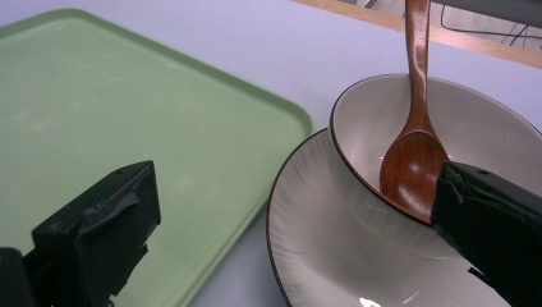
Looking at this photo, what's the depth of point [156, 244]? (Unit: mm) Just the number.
175
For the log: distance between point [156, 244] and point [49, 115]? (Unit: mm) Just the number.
170
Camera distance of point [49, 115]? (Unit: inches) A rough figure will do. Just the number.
10
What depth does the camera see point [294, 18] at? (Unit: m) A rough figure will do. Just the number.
0.39
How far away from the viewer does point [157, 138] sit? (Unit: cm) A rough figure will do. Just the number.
23
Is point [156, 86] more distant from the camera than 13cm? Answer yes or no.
Yes
